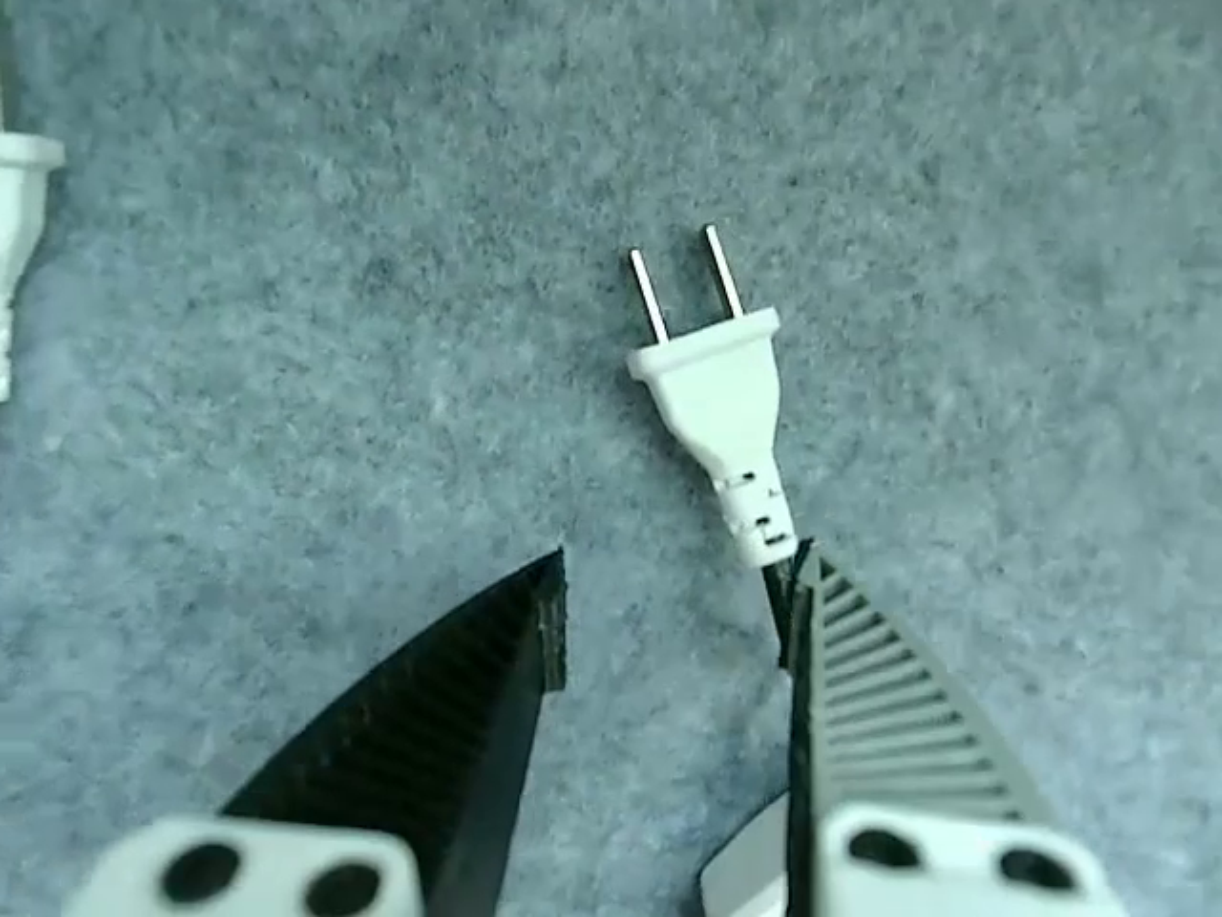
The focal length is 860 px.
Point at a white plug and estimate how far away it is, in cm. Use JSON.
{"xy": [711, 377], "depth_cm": 12.9}
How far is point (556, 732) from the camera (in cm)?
15.4
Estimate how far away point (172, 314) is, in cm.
13.0
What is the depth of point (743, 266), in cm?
13.9
